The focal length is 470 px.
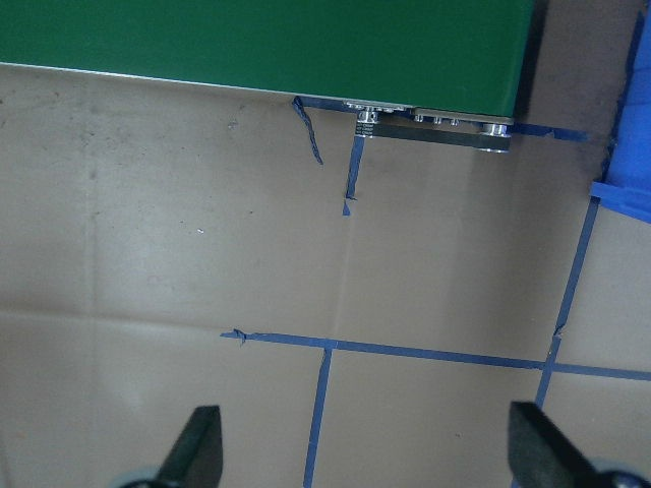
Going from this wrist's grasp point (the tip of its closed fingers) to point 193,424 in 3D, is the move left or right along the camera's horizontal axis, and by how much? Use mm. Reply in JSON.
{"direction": "left", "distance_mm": 49}

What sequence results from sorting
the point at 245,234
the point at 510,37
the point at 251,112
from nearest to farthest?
the point at 510,37 → the point at 251,112 → the point at 245,234

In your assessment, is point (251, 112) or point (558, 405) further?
point (558, 405)

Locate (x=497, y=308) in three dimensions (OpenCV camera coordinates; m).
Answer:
(0.175, 0.067, 0.487)

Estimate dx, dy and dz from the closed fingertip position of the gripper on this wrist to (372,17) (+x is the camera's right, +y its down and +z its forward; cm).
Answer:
(2.2, -22.6, 19.2)

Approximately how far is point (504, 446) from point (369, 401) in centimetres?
16.4

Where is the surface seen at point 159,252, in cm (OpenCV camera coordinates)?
(-16.6, 0.8, 46.6)

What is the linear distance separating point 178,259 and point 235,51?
8.33 inches

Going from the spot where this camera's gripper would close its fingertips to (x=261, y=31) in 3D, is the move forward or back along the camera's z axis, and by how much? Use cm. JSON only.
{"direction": "forward", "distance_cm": 19.2}

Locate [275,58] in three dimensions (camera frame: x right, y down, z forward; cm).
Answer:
(-4.0, -14.0, 35.6)

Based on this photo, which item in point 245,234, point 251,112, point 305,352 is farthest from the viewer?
point 305,352

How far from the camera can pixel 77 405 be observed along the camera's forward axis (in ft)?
1.668

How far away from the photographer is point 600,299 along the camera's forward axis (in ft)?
1.599

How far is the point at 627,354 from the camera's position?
0.504 meters

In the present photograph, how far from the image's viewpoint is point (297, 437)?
523mm

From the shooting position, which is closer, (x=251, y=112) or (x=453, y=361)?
(x=251, y=112)

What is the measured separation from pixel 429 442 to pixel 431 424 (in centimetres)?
2.4

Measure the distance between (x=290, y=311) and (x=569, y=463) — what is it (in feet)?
1.267

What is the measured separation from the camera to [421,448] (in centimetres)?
52.9

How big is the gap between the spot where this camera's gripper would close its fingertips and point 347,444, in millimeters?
402

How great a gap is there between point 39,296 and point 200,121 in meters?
0.244

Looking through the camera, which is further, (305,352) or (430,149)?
(305,352)

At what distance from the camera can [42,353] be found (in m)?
0.492

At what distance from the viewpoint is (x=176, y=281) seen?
0.474 metres

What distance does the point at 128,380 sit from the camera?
0.502m

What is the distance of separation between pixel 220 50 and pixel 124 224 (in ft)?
0.659

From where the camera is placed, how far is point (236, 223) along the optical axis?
0.460 meters
